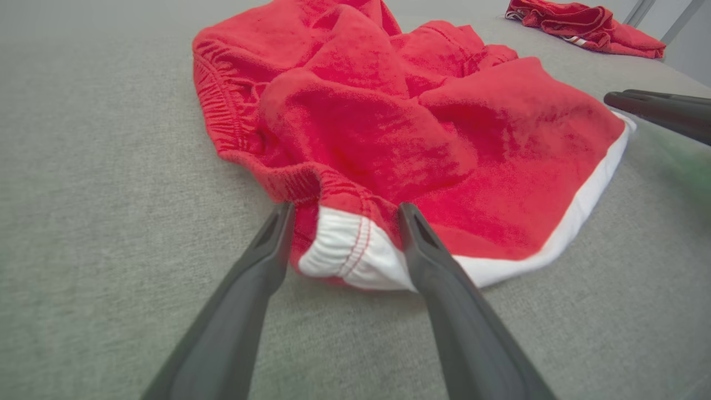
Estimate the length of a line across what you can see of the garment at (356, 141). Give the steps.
Actual size ≈ 25.4 cm
Endpoints: (197, 94), (591, 211)
Apparent size = √((591 - 197)² + (211 - 94)²) = 411 px
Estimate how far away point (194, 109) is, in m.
0.17
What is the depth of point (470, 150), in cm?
16.3
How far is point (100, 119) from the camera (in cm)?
15.9
